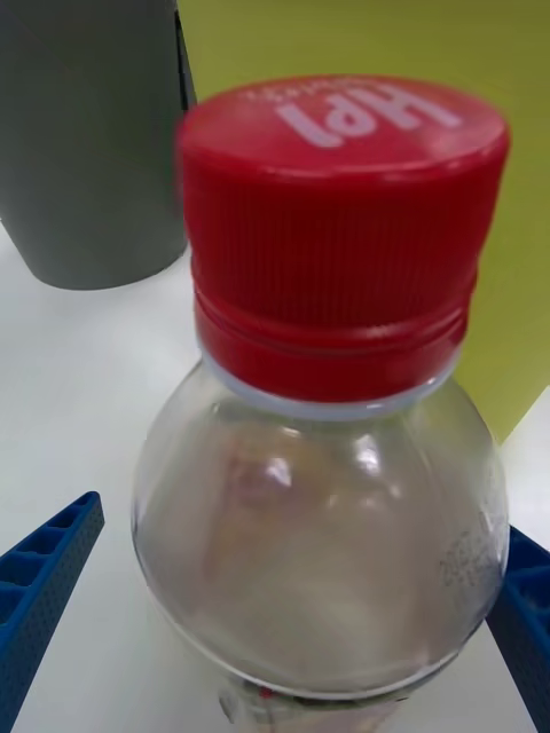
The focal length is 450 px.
* **Euclidean the spot at pixel (150,245)–the spot at pixel (85,708) (centimeters):** 32.6
* **sensor-to-spot at pixel (150,245) distance (centimeters):** 39.3
* **viewer distance to the spot at pixel (85,708) (centimeters):** 18.3
* **closer: the spot at pixel (162,379) or the spot at pixel (284,12):** spot at pixel (284,12)
* **direct distance the spot at pixel (162,282)–the spot at pixel (162,379) (centimeters):** 12.3
